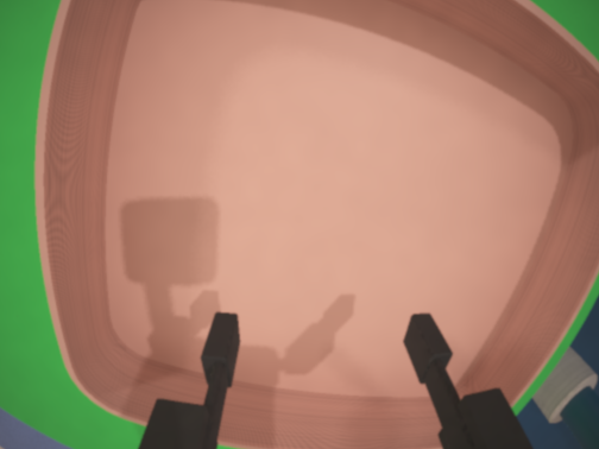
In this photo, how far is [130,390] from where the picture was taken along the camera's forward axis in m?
0.147

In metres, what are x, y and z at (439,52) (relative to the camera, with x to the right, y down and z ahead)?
(0.070, -0.086, 0.123)

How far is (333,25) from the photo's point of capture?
0.388 feet

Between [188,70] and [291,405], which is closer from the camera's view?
[188,70]

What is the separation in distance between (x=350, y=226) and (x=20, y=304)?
0.859ft

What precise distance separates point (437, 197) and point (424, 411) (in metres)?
0.164

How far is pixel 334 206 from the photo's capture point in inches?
5.79

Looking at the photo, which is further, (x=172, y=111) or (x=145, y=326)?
(x=145, y=326)

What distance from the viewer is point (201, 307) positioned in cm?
16.4

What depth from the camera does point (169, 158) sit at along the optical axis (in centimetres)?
13.5

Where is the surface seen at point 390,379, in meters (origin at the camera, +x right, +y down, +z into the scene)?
(0.066, 0.112, 0.191)

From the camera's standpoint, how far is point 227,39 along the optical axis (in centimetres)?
11.8

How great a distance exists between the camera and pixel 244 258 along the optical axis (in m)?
0.154

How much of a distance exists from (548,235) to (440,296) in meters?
0.091

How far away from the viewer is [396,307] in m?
0.169

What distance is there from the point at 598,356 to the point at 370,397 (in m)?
0.458

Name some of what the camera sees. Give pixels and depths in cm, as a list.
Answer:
- bin [314,172]: 14.1 cm
